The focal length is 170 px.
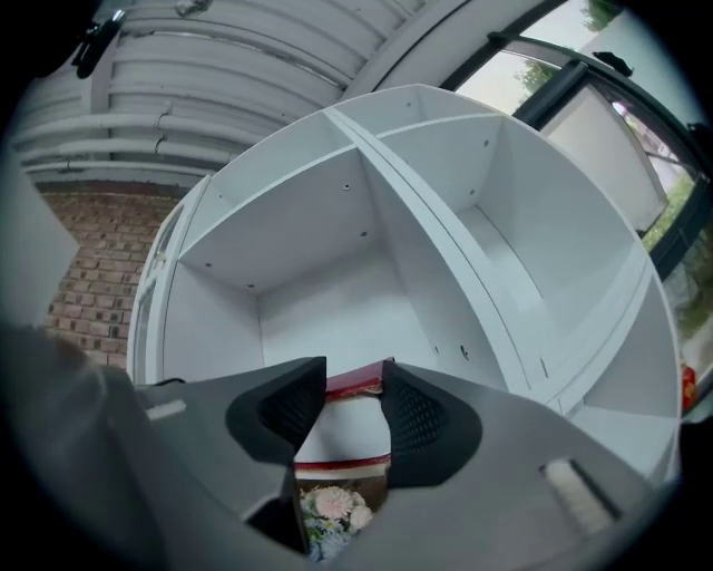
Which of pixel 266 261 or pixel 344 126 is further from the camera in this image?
pixel 266 261

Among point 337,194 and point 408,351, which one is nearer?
point 337,194

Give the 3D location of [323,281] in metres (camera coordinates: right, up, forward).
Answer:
(-0.085, -0.004, 0.417)

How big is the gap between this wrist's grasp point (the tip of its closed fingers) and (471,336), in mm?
94

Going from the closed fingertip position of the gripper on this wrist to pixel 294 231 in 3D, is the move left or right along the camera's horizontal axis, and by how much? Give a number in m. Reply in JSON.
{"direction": "left", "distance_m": 0.111}

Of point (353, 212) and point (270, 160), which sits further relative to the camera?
point (270, 160)

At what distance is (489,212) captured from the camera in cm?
34.8

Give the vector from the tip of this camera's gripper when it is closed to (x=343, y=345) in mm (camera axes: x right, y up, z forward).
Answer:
(-22, -87, 241)

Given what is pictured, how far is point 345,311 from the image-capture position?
0.374 meters

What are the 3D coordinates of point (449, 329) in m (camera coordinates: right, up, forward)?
(0.095, -0.051, 0.158)

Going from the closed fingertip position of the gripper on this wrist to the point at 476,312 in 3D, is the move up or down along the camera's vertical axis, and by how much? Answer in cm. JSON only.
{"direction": "up", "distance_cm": 3.2}

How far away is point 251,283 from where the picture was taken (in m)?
0.393

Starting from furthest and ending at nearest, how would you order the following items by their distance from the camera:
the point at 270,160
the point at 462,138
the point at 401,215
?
the point at 270,160 → the point at 462,138 → the point at 401,215

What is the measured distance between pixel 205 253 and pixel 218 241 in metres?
0.047

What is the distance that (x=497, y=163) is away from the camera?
0.250m

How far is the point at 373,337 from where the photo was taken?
0.338 metres

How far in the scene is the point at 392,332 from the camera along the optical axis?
331 mm

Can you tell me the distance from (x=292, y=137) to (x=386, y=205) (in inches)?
16.23

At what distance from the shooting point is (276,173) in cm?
44.6

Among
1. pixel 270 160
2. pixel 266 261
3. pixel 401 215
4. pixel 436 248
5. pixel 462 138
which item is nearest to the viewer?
pixel 436 248

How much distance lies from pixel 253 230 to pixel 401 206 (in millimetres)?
253

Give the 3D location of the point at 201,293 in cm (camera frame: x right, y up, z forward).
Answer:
(-32.4, -2.9, 27.5)

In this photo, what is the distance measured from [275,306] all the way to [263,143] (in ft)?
1.531

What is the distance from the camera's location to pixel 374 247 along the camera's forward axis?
1.351 ft

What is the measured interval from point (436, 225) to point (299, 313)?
0.370 meters

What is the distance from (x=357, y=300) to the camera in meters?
0.377

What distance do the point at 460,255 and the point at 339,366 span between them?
32.0cm
